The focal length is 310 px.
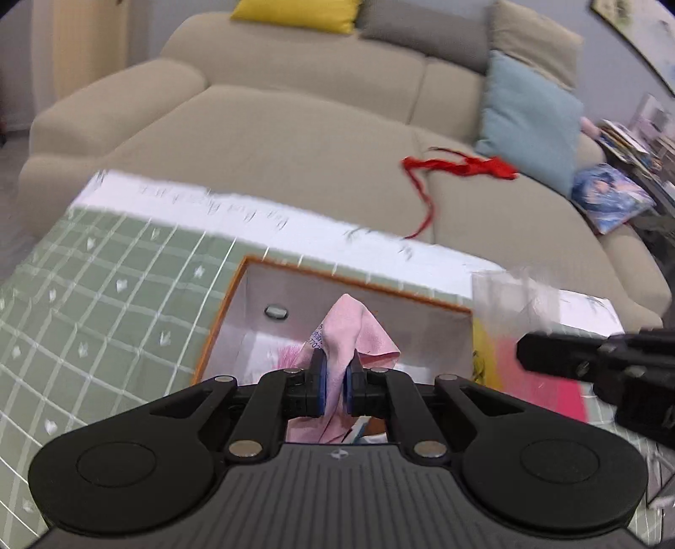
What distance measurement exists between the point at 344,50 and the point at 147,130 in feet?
2.252

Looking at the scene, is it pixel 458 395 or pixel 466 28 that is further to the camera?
pixel 466 28

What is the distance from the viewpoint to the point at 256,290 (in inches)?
10.40

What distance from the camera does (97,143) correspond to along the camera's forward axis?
0.500 metres

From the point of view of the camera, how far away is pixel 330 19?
78.3 cm

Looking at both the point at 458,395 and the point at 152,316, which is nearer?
the point at 458,395

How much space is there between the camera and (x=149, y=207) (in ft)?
1.354

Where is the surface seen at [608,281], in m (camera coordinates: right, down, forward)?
(0.764, -0.003, 0.650)

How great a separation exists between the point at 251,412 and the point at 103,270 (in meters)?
0.374

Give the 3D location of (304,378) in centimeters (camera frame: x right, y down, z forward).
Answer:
(-1.2, 3.3, 10.5)

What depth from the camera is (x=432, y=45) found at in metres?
0.836

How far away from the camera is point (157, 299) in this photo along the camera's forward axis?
1.049 feet

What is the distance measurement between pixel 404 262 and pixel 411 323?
0.661 ft

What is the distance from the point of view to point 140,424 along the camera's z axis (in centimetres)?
6.1

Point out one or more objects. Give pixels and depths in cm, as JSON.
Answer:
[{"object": "light blue cushion", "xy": [527, 118], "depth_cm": 81.7}, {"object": "green checked tablecloth", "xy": [105, 304], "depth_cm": 29.4}, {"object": "pink cloth", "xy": [352, 333], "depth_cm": 13.8}, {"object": "red ribbon", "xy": [459, 167], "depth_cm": 69.3}, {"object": "beige sofa", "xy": [295, 139], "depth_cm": 65.2}]

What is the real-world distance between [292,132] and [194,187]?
12.20 inches

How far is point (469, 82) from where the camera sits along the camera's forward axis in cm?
88.4
